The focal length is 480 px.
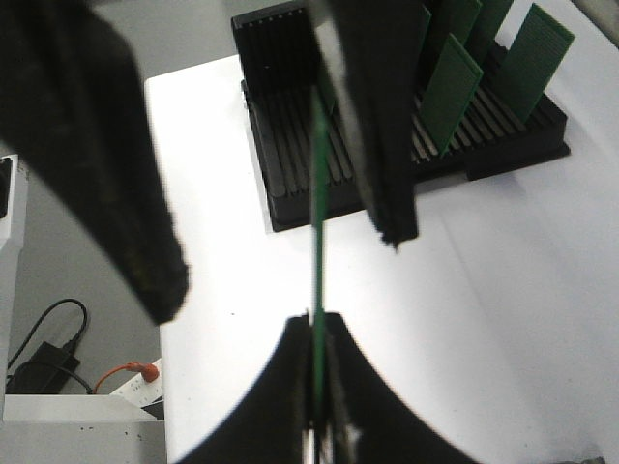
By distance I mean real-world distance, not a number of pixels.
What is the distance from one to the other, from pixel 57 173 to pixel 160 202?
0.94 inches

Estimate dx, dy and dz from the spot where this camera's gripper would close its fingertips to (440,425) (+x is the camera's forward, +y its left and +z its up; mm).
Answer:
(201, -86, -103)

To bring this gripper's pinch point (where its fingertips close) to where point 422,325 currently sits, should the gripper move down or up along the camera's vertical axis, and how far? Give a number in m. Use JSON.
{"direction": "down", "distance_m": 0.046}

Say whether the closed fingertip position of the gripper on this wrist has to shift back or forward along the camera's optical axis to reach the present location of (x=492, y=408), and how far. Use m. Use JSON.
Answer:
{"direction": "forward", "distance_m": 0.202}

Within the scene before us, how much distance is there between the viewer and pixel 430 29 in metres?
0.469

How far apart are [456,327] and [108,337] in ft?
3.580

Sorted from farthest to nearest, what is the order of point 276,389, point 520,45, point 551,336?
point 520,45
point 551,336
point 276,389

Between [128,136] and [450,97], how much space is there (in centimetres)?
33.1

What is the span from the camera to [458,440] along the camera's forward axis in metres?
0.311

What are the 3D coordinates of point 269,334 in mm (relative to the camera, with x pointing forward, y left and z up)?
(366, 29, -88)

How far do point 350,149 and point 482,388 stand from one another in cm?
28.2

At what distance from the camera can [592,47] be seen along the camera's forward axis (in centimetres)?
48.9

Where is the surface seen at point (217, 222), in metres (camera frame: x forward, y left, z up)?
(0.432, 0.081, -0.002)

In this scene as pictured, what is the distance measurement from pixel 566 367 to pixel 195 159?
36.3 cm

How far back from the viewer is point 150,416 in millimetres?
958

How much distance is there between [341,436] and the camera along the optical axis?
2.65 inches

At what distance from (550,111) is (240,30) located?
0.920ft

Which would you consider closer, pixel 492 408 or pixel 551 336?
pixel 492 408

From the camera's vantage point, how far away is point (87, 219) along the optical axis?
96 millimetres

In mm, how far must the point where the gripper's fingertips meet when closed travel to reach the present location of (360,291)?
265

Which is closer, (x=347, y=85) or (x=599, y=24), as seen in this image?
(x=347, y=85)

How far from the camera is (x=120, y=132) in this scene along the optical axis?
0.316 ft

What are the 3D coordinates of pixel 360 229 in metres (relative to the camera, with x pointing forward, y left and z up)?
(0.409, -0.046, -0.007)

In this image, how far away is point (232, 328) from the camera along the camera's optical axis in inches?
14.71

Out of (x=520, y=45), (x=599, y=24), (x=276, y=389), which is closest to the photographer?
(x=276, y=389)

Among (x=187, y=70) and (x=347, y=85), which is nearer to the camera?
(x=347, y=85)

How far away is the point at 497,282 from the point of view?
1.201 feet
